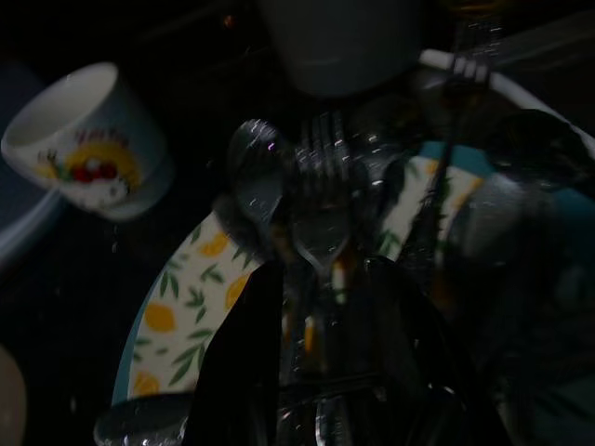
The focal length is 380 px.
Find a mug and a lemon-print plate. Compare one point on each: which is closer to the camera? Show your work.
Mug: pixel (84, 139), depth ≈ 23.0 cm
Lemon-print plate: pixel (199, 283), depth ≈ 19.3 cm
Compare the depths: 19.3 < 23.0
Closer to the camera: lemon-print plate
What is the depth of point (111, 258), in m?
0.26
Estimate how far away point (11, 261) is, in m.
0.29
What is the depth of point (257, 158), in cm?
20.2
